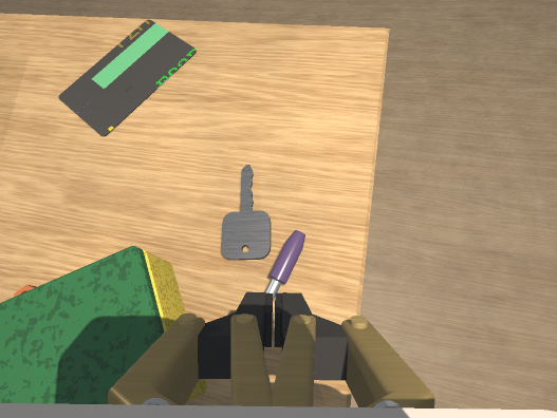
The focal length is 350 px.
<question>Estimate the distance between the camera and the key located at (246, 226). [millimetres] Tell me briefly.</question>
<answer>About 186 millimeters.</answer>
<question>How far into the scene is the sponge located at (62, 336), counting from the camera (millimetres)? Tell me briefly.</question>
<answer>142 millimeters from the camera.</answer>
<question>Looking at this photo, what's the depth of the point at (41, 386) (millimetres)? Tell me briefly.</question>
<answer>137 millimeters from the camera.</answer>
